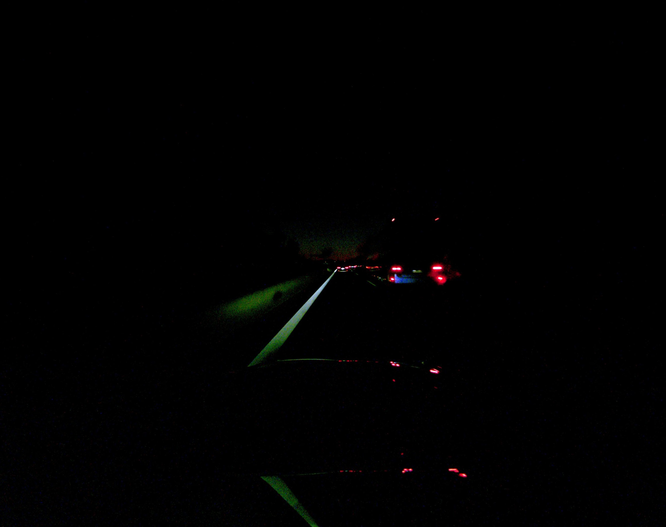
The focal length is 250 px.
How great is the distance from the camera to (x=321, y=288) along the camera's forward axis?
50.1ft

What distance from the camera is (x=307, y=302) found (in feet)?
32.2

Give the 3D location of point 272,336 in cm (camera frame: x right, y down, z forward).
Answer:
(-134, 151, 510)

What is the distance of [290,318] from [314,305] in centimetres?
210

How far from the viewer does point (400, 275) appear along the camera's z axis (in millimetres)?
11859

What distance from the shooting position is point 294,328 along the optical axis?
5.77m

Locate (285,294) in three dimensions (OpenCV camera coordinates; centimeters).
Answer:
(-230, 141, 1102)

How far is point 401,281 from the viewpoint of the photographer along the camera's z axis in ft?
39.1

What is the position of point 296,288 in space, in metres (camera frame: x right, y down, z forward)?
(-2.26, 1.41, 13.64)

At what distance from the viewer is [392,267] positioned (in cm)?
1321

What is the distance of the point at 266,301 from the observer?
331 inches

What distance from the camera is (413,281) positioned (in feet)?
39.0

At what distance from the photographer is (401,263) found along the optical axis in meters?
11.9

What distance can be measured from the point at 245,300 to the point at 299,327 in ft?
6.04
